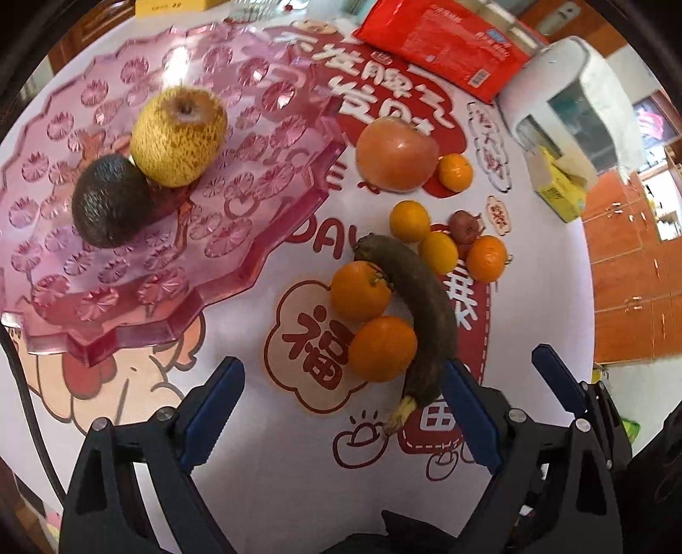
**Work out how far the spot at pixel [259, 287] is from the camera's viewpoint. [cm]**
about 16.8 centimeters

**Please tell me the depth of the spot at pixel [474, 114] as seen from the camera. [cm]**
about 32.8 centimeters

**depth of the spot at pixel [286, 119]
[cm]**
about 15.0 centimeters

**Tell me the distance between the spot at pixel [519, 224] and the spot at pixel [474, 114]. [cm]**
about 20.9 centimeters

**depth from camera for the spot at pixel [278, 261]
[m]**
about 0.176 meters

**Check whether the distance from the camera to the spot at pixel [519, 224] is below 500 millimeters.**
yes

